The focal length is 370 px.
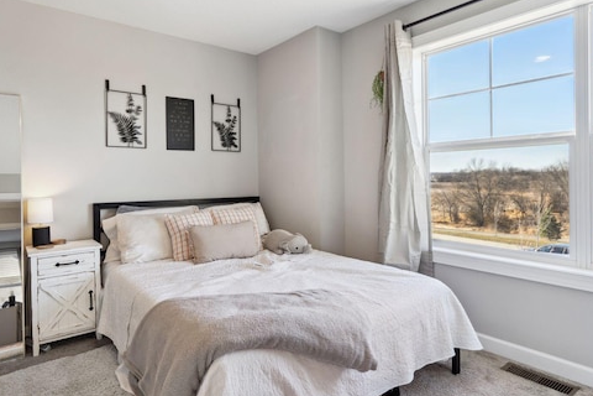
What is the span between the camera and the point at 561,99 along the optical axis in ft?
8.00

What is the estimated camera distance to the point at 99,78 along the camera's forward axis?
120 inches

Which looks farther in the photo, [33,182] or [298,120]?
[298,120]

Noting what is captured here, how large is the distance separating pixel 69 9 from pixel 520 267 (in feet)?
12.8

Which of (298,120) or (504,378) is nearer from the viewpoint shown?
(504,378)

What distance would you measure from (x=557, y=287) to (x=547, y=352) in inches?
16.4

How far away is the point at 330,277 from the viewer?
2334mm

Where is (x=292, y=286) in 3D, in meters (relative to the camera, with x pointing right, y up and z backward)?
(-0.03, -0.51, -2.15)

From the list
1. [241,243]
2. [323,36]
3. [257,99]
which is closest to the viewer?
[241,243]

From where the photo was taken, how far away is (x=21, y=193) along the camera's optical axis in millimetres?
2674

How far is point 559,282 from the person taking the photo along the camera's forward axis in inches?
93.5

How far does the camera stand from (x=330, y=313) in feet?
5.60

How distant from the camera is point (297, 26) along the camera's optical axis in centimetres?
335

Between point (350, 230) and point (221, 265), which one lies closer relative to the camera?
point (221, 265)

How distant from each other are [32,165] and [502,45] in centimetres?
367

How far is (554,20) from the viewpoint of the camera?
2437 mm

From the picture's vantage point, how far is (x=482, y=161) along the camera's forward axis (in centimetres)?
286

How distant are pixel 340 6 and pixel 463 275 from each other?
7.65 ft

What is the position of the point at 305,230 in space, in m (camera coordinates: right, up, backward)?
(0.08, -0.31, -3.59)

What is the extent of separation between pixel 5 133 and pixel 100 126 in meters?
0.69

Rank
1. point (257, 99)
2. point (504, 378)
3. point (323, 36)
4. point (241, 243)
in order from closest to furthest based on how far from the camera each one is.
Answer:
point (504, 378), point (241, 243), point (323, 36), point (257, 99)

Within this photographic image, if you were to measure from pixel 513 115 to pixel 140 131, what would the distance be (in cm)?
305

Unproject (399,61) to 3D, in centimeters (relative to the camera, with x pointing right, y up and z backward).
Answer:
(81, 108, -290)
